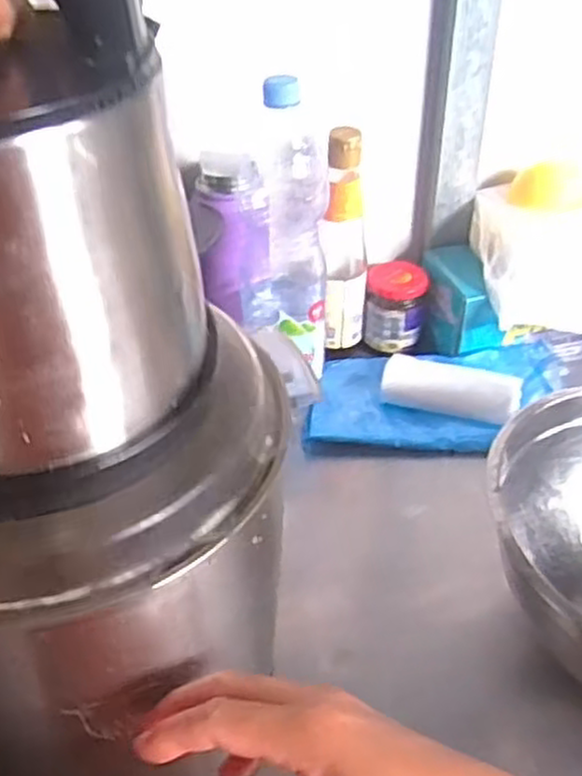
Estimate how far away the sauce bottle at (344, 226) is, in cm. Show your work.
Opposite edges: (338, 127), (348, 350)
Real size ~ 24.1 cm
Apparent size = sqrt((348 - 338)**2 + (350 - 127)**2) = 223 px
Focal length ~ 750 px
Distance = focal length * real size / apparent size = 750 * 24.1 / 223 = 81.1 cm
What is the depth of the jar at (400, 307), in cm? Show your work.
Opposite edges: (398, 259), (389, 355)
Real size ~ 11.2 cm
Apparent size = sqrt((398 - 389)**2 + (355 - 259)**2) = 96 px
Distance = focal length * real size / apparent size = 750 * 11.2 / 96 = 87.5 cm
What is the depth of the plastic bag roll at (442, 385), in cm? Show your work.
Opposite edges: (381, 376), (520, 403)
Real size ~ 14.4 cm
Apparent size = sqrt((520 - 381)**2 + (403 - 376)**2) = 142 px
Distance = focal length * real size / apparent size = 750 * 14.4 / 142 = 76.1 cm
